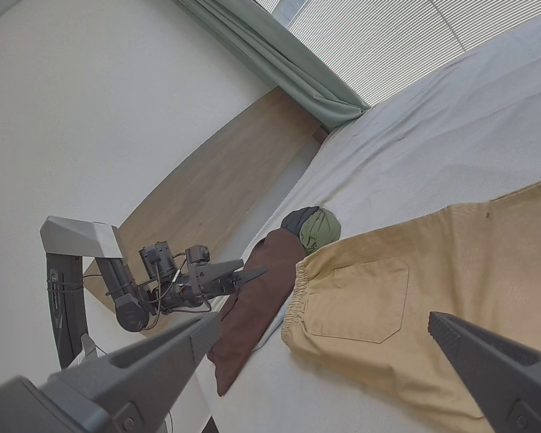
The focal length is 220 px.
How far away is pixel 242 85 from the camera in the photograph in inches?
49.58

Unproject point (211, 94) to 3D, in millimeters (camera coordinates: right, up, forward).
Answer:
(-359, 679, 1170)

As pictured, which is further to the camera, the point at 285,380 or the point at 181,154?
the point at 181,154

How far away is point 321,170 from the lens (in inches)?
36.39

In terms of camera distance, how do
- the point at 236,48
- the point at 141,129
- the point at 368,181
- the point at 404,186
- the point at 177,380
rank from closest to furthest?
1. the point at 177,380
2. the point at 404,186
3. the point at 368,181
4. the point at 141,129
5. the point at 236,48

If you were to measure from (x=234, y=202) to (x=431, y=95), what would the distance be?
0.935 meters

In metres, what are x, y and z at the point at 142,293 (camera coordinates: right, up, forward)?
(-0.230, -0.133, 0.369)

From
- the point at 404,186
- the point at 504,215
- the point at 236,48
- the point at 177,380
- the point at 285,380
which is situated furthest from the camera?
the point at 236,48

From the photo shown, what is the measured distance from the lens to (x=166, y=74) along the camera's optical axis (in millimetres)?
1087

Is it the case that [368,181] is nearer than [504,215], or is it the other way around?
[504,215]

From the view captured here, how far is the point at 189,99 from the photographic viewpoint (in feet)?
3.660

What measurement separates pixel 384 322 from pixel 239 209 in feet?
2.964

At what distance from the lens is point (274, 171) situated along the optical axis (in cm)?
118.9

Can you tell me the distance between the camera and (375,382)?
181mm

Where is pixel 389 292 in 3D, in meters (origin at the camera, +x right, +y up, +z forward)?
(0.151, -0.102, 0.255)

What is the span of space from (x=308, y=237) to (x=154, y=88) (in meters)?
1.149

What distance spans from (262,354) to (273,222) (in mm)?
583

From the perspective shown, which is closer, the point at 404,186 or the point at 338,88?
the point at 404,186

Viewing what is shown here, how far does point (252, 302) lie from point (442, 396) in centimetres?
44.2

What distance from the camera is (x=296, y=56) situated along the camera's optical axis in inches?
42.12

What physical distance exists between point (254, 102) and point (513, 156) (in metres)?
1.281

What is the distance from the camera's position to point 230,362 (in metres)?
0.474

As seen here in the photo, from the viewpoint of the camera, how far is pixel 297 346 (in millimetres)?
298
